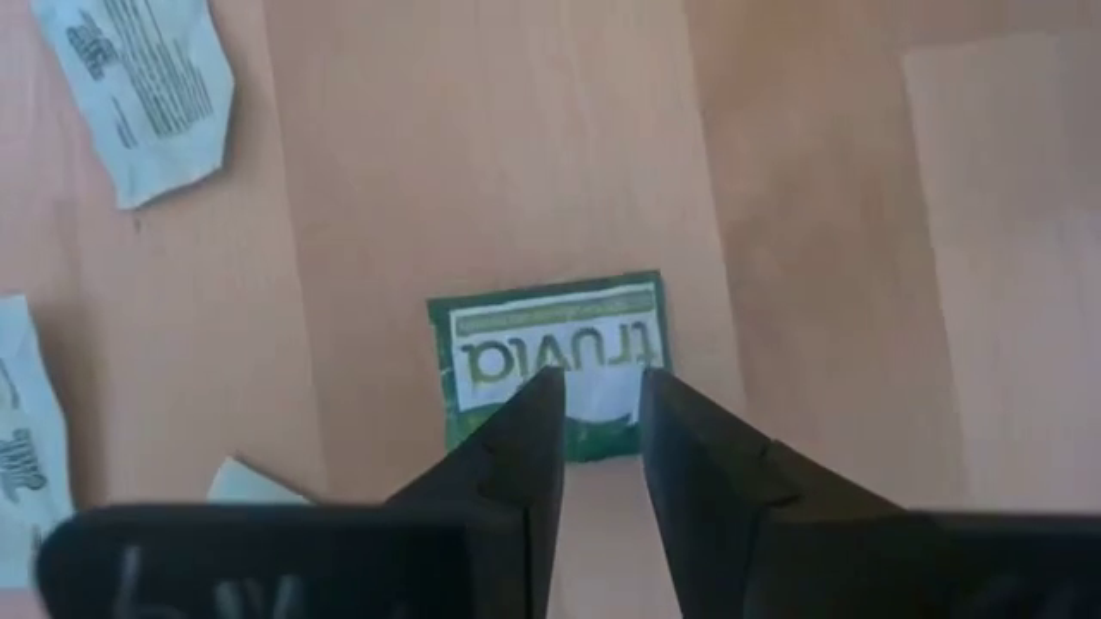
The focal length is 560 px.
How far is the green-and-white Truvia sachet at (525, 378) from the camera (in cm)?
12.0
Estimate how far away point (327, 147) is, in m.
0.121
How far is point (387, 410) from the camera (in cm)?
11.9
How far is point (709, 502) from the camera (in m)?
0.075
